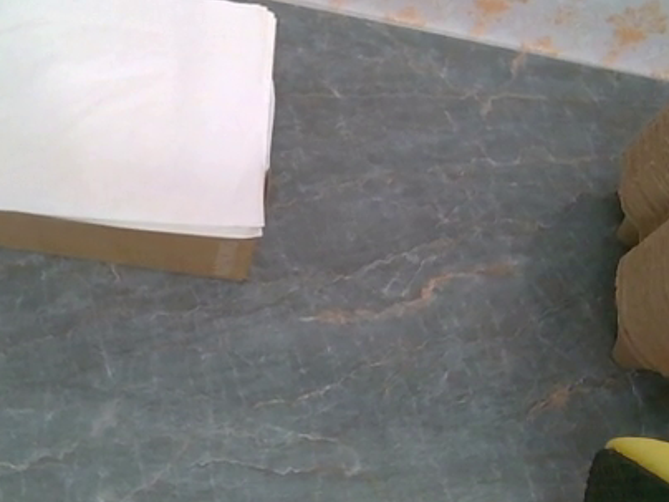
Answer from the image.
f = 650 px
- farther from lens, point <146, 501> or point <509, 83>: point <509, 83>
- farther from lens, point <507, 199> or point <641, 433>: point <507, 199>
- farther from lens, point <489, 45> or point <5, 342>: point <489, 45>
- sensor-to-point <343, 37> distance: 60 centimeters
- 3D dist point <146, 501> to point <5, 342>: 13 centimeters
